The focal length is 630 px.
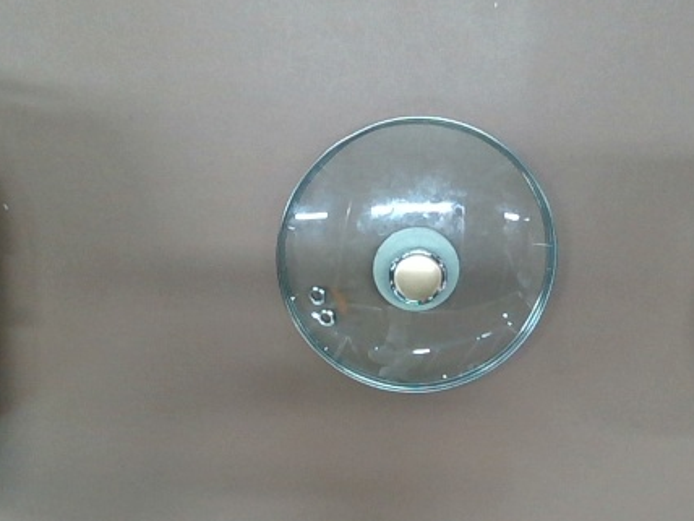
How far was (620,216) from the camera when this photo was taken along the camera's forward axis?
532 mm

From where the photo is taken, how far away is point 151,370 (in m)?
0.577

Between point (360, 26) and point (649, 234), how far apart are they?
11.63 inches

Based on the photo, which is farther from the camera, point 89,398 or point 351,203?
point 89,398

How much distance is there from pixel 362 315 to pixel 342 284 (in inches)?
1.29

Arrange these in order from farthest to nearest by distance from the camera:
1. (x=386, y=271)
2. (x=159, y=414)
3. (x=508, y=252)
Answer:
(x=159, y=414)
(x=508, y=252)
(x=386, y=271)

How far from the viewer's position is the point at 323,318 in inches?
22.01

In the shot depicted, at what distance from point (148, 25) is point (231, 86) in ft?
0.260

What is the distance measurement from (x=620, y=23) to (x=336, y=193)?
0.852 feet

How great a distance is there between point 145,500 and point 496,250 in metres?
0.415

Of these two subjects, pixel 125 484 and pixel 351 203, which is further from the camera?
pixel 125 484

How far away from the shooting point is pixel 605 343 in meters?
0.554

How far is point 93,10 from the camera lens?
0.519 m

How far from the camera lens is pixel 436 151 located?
528 mm

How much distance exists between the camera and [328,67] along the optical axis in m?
0.519

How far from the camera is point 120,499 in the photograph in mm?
605

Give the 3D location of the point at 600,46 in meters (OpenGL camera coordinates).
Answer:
(0.200, 0.168, -0.507)

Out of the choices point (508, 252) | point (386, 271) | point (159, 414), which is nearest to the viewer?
point (386, 271)

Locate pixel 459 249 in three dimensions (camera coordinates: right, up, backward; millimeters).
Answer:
(97, 9, -542)

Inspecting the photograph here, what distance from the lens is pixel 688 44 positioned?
0.504m

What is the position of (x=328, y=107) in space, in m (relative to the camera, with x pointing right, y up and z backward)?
(-0.015, 0.123, -0.525)

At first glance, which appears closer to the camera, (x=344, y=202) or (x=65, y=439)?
(x=344, y=202)

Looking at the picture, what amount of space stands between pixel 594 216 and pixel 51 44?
46.8 cm
